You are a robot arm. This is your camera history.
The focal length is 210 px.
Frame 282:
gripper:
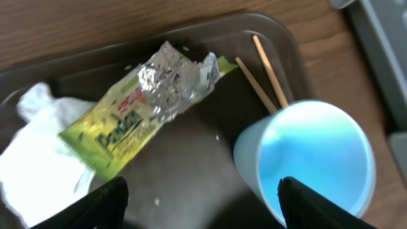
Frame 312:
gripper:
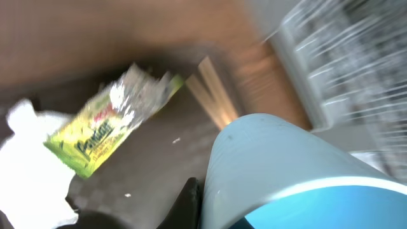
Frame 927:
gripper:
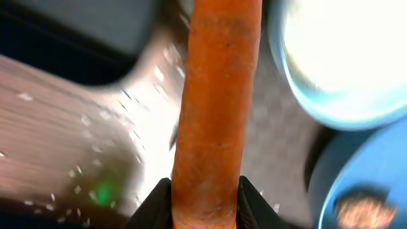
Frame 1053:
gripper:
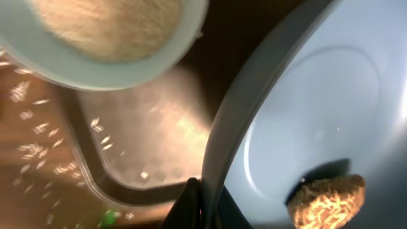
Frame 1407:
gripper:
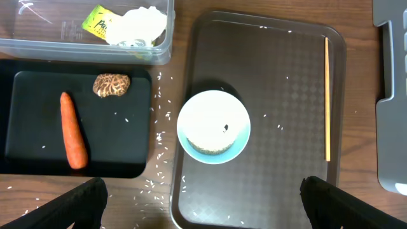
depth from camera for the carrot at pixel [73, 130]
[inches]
About 13.8 in.
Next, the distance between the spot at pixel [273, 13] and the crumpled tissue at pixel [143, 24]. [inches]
My estimate is 10.0 in.
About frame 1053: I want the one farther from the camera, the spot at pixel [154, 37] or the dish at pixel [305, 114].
My answer is the spot at pixel [154, 37].
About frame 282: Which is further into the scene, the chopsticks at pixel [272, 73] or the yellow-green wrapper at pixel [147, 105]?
the chopsticks
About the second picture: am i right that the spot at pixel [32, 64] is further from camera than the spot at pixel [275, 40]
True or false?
False.
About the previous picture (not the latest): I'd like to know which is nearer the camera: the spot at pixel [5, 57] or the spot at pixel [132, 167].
The spot at pixel [5, 57] is closest.
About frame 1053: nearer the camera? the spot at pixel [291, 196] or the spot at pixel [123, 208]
It looks like the spot at pixel [291, 196] is nearer.
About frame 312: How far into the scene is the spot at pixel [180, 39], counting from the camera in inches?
Roughly 11.3 in.
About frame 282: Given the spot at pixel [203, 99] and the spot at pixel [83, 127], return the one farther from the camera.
The spot at pixel [203, 99].
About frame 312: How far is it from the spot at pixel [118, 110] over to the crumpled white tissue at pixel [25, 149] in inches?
Roughly 3.6 in in a straight line.
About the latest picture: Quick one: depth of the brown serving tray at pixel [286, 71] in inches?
Around 15.6 in.
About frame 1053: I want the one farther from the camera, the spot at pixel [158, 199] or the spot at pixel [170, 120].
That's the spot at pixel [158, 199].
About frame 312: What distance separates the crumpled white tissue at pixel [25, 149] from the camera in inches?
Around 7.7 in.
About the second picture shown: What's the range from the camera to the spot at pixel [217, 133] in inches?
Maybe 10.6 in.
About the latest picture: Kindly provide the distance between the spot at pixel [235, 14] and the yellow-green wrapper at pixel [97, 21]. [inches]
~10.0 in
